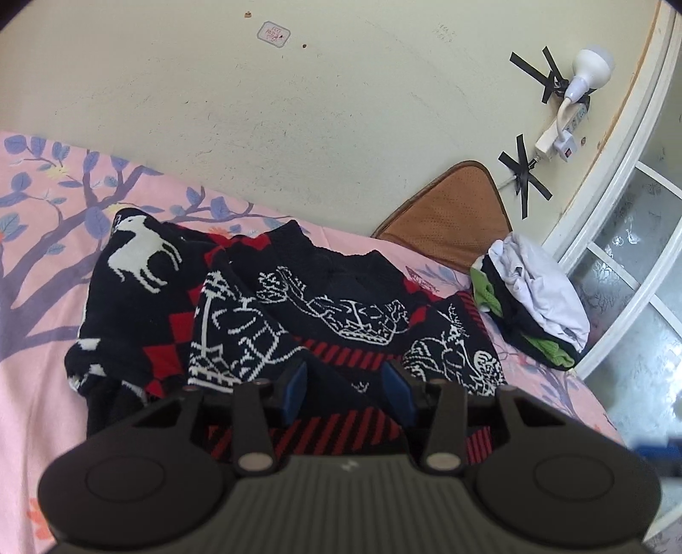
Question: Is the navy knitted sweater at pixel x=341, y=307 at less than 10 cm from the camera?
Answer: no

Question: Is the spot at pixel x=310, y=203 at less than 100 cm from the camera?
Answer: yes

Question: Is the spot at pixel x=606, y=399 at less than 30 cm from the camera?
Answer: no

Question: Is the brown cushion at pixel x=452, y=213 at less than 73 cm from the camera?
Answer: yes

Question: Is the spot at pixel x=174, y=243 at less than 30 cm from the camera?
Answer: yes

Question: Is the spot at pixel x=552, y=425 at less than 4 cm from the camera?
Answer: no

